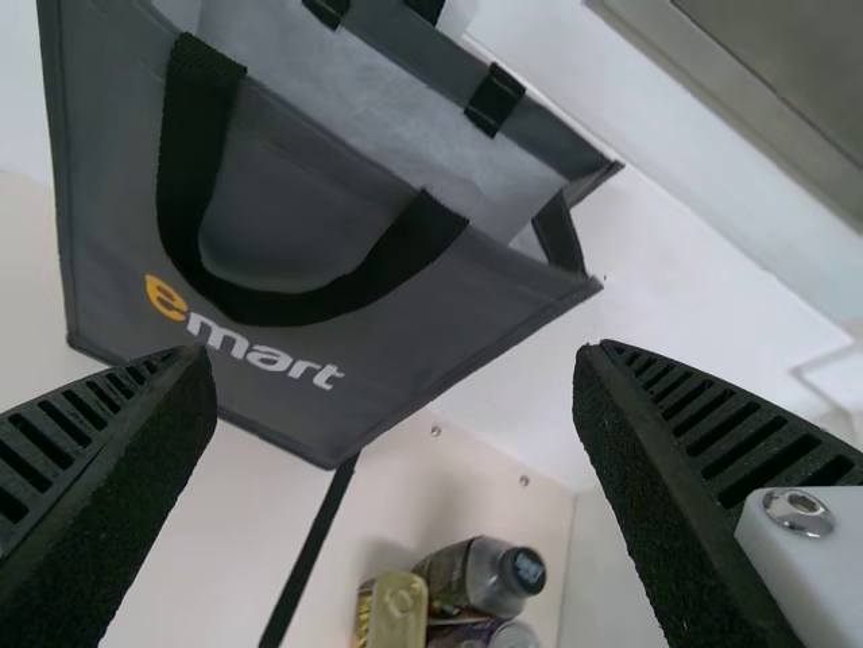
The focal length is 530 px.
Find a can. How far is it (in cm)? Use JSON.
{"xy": [391, 600], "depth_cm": 49.4}
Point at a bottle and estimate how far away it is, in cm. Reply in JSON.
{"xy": [483, 577], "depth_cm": 46.1}
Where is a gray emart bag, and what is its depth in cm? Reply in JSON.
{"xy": [259, 215], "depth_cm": 27.3}
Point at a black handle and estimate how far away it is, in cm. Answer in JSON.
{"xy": [202, 80], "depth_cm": 21.3}
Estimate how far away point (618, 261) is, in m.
0.42
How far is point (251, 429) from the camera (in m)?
0.54
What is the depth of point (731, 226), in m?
0.55
